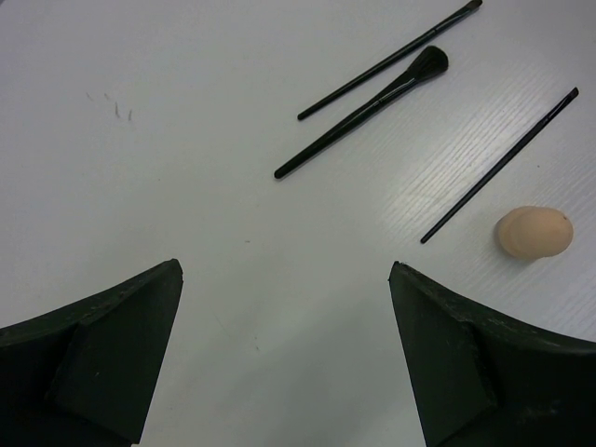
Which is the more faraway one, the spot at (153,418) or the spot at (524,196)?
the spot at (153,418)
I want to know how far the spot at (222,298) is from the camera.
32.7 cm
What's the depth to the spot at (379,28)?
31.7 cm
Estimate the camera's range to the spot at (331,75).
32.2 cm
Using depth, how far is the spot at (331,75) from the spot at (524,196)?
18.8 cm
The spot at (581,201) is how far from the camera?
27.0 cm
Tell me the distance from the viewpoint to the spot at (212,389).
32.1 cm
